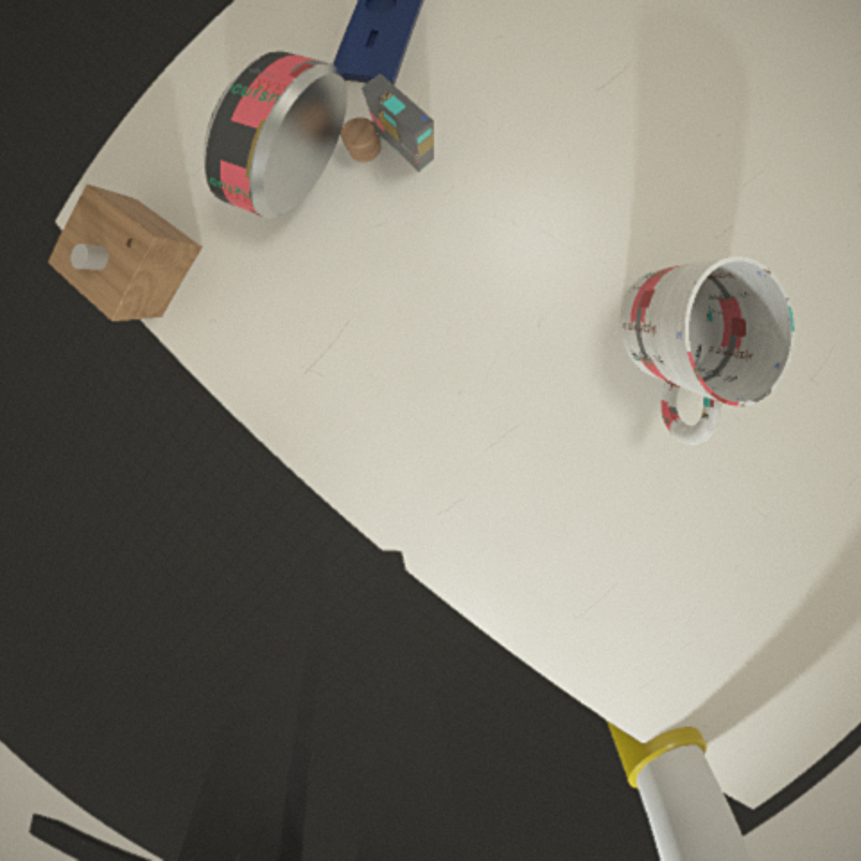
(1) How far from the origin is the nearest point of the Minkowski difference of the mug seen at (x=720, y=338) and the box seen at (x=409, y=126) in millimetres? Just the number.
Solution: 135
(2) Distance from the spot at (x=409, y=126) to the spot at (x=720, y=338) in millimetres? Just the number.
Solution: 212
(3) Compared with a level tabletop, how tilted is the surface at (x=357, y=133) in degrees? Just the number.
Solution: 0
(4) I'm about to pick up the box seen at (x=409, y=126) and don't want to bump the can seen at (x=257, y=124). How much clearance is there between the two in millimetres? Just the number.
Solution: 15
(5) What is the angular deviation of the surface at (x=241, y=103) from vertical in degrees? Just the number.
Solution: 88
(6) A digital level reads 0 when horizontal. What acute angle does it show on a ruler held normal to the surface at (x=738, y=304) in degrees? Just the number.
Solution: 1
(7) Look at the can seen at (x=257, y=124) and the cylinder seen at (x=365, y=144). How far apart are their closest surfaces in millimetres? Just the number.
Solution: 5
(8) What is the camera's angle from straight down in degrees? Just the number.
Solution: 15
